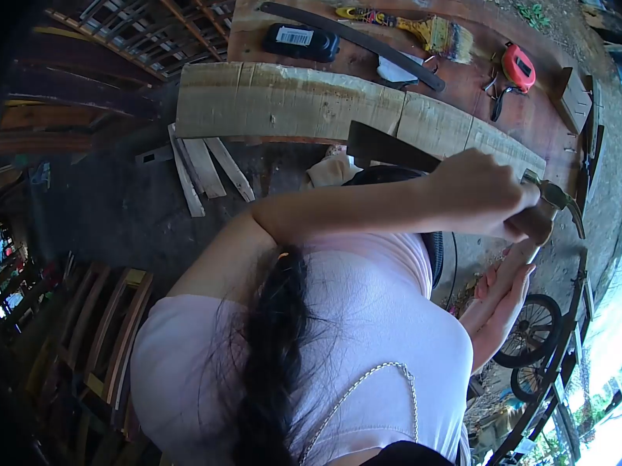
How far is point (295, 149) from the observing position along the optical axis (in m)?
1.169

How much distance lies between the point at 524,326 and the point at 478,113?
5.586 feet

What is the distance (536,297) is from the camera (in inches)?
49.00

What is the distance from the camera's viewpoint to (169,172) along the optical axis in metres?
1.302

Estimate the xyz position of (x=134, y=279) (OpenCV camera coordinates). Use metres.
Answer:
(-1.472, 0.369, 1.546)

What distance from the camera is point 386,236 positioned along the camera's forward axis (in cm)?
29.6

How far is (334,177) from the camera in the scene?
39.1cm

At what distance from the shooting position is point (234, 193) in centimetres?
134.9

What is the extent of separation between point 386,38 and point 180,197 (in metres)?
1.494

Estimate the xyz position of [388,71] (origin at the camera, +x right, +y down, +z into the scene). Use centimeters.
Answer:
(10.1, -22.3, 25.8)

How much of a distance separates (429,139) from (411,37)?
6.46 inches

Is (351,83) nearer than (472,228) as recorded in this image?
No

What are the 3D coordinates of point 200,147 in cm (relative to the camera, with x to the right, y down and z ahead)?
(-60.7, -46.5, 113.9)

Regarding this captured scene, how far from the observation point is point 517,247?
0.220m

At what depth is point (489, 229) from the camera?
0.164 m

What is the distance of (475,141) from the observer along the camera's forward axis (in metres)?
0.266

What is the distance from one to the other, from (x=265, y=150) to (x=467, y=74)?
1075 millimetres

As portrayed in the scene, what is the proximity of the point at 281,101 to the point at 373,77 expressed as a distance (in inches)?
5.22

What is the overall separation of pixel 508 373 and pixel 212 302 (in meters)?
2.653

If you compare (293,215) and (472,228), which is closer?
(472,228)
